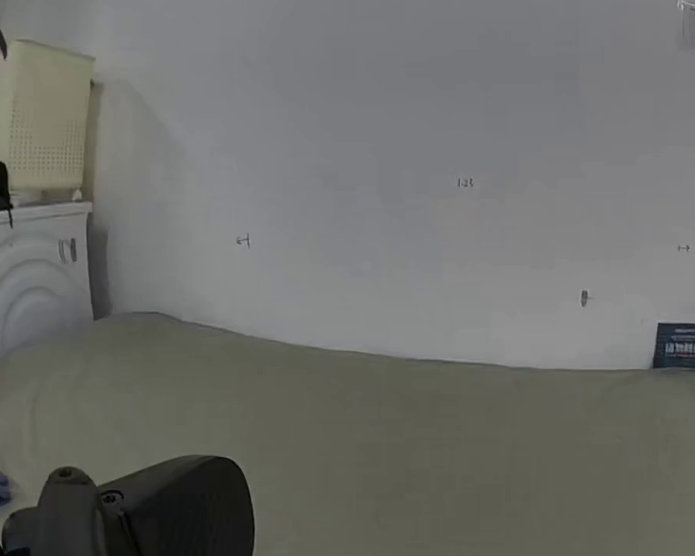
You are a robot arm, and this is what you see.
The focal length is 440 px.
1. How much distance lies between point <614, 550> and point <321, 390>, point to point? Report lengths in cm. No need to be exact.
65 centimeters.
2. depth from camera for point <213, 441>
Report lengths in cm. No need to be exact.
72 centimeters.
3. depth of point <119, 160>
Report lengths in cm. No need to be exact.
143 centimeters.
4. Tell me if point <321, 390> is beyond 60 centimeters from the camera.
Yes.
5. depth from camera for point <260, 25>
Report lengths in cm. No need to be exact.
118 centimeters.
